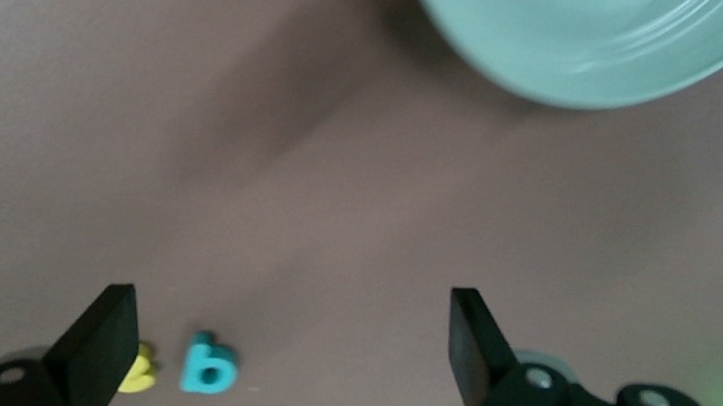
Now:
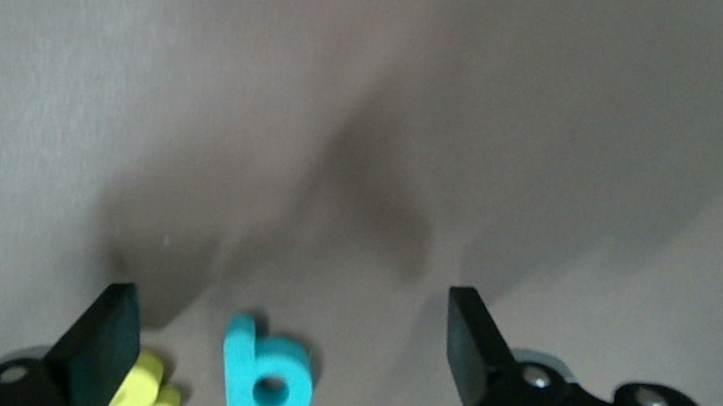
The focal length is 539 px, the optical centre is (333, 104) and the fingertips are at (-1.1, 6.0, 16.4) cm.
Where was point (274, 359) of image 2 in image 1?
[218, 359]
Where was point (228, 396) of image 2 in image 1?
[184, 374]
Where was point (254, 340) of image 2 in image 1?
[209, 348]
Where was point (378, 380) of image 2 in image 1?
[272, 374]
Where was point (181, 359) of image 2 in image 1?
[161, 349]
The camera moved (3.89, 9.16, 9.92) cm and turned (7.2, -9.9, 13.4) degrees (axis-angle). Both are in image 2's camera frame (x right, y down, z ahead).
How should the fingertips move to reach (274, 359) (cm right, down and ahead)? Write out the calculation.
Same point in image 1: (218, 359)
Lens distortion: small
Without the rotation = (218, 359) rotated by (-7.2, 9.9, -13.4) degrees = (381, 454)
Disparity in x = 381 - 274 = 107 px
Pixels from centre = 381 - 333 = 48 px
Depth = (focal length · move right - pixels from centre · move ahead) / disparity = (539 · 3.89 - 48 · 9.92) / 107 = (2096.71 - 476.16) / 107 = 1620.55 / 107 = 15.1 cm
Right of the camera = (x - centre x) · depth / focal length = (274 - 333) · 15.1 / 539 = -1.7 cm
Down from the camera = (y - centre y) · depth / focal length = (359 - 104) · 15.1 / 539 = 7.1 cm
From the fingertips = (right, down, depth) - fingertips = (-1.7, 7.1, 15.1) - (-1.1, 6.0, 16.4) = (-0.6, 1.1, -1.3) cm
Between the fingers? maybe
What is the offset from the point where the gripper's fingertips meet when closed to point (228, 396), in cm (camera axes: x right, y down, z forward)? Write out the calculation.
Same point in image 1: (184, 374)
Lens distortion: small
Without the rotation = (184, 374) rotated by (-7.2, 9.9, -13.4) degrees = (350, 475)
Disparity in x = 350 - 228 = 122 px
Pixels from centre = 350 - 333 = 17 px
Depth = (focal length · move right - pixels from centre · move ahead) / disparity = (539 · 3.89 - 17 · 9.92) / 122 = (2096.71 - 168.64) / 122 = 1928.07 / 122 = 15.8 cm
Right of the camera = (x - centre x) · depth / focal length = (228 - 333) · 15.8 / 539 = -3.1 cm
Down from the camera = (y - centre y) · depth / focal length = (396 - 104) · 15.8 / 539 = 8.6 cm
From the fingertips = (right, down, depth) - fingertips = (-3.1, 8.6, 15.8) - (-1.1, 6.0, 16.4) = (-2.0, 2.6, -0.6) cm
Between the fingers? no
